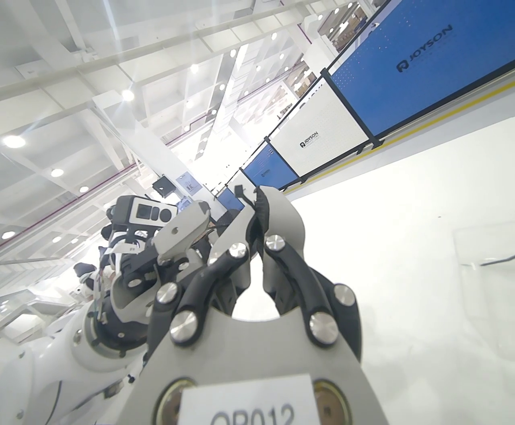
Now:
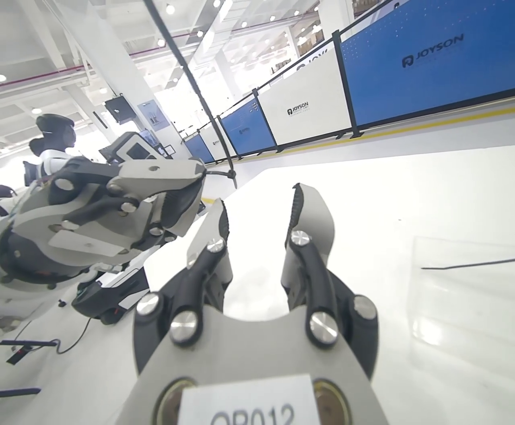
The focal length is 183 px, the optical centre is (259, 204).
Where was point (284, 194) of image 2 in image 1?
[311, 221]
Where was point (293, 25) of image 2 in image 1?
[286, 78]
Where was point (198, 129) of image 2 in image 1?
[226, 184]
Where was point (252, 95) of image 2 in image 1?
[264, 142]
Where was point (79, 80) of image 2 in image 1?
[134, 173]
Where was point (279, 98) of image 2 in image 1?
[290, 137]
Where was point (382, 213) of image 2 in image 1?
[413, 213]
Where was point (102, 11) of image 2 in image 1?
[145, 122]
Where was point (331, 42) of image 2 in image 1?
[322, 78]
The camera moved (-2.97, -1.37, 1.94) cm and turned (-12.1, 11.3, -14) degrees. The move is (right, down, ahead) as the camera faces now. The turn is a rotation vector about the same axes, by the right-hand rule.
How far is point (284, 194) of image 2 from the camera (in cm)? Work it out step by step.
Match in image 1: (311, 221)
Lens distortion: small
With the camera's turn undone = (311, 221) rotated by (12.1, -11.3, 14) degrees = (273, 190)
Parallax in x = 273 - 284 = -11 px
Pixels from centre = 273 - 259 = 14 px
Depth = (focal length · move right - pixels from centre · move ahead) / parallax = (183 · (-2.97) - 14 · 1.94) / (-11) = (-543.51 - 27.16) / (-11) = -570.67 / (-11) = 51.9 cm
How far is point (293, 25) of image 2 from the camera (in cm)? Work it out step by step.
Match in image 1: (286, 78)
Lens distortion: small
With the camera's turn undone = (286, 78) rotated by (12.1, -11.3, 14) degrees = (291, 24)
Parallax in x = 291 - 293 = -2 px, too small to triangulate
Depth by eye ≈ 592.0 cm
